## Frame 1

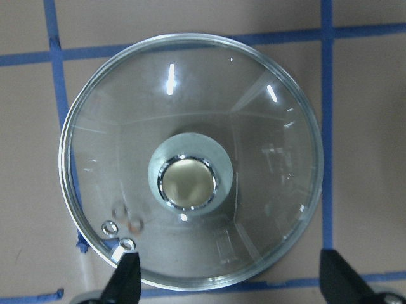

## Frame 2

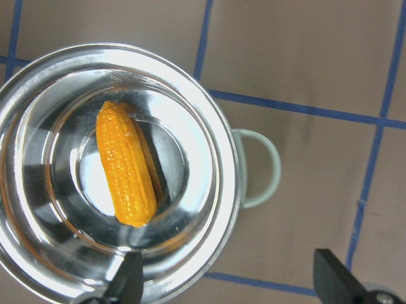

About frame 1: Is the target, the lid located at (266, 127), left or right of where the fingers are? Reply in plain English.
Looks like right.
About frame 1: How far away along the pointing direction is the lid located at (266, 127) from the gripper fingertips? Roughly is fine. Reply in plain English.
Approximately 12 cm.
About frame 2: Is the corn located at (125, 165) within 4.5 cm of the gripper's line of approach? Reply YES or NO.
NO.
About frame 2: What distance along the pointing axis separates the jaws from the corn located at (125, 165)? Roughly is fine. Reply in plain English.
It's 15 cm.
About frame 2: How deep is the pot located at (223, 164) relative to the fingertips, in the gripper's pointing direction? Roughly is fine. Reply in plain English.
Roughly 10 cm ahead of the tips.
